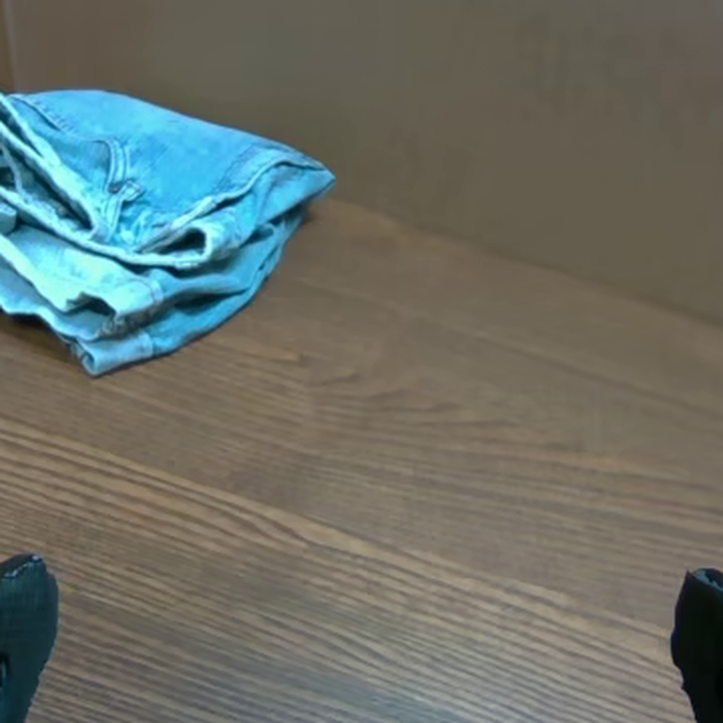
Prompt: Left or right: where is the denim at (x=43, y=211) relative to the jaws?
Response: left

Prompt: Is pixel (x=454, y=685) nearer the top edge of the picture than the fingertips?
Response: no

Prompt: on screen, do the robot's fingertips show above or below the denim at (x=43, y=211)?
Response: below

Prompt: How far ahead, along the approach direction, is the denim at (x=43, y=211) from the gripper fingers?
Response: ~30.6 centimeters

